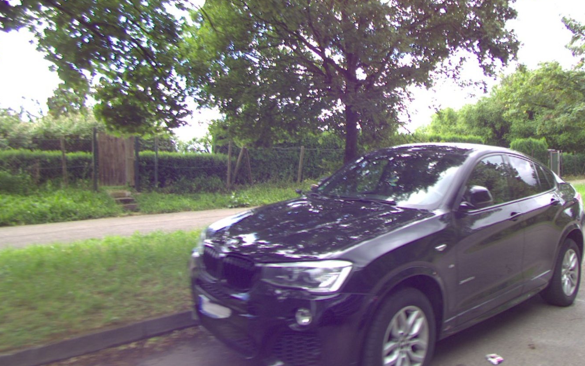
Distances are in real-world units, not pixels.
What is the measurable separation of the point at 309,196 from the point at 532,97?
16643mm

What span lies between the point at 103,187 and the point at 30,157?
195cm

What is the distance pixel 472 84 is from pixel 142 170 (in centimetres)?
984

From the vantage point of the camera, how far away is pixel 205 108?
8.03 m

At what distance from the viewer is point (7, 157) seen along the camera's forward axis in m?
11.6

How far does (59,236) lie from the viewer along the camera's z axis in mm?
8680

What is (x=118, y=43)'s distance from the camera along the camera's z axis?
728 centimetres

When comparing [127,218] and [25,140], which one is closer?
[127,218]

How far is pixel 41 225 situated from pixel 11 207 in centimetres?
102

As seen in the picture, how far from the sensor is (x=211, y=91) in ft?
25.1

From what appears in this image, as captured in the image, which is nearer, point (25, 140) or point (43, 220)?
point (43, 220)

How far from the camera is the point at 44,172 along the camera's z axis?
40.2ft

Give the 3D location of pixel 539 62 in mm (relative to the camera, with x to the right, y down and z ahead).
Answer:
(9913, -4640, 17014)

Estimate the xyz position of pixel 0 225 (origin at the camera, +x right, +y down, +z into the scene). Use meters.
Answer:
(-6.67, 0.91, 10.37)

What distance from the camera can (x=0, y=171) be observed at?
37.1 ft

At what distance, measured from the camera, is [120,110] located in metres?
7.37

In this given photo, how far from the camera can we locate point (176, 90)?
26.5 feet

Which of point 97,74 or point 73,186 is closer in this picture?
point 97,74

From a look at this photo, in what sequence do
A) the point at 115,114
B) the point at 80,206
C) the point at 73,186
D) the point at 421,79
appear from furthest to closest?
the point at 73,186, the point at 80,206, the point at 421,79, the point at 115,114

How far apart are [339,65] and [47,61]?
577 cm

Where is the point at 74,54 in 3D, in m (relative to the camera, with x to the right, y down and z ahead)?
(-3.41, -1.94, 6.88)

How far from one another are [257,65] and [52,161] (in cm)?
768

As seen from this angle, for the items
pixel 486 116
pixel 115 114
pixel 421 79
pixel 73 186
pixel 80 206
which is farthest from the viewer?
pixel 486 116
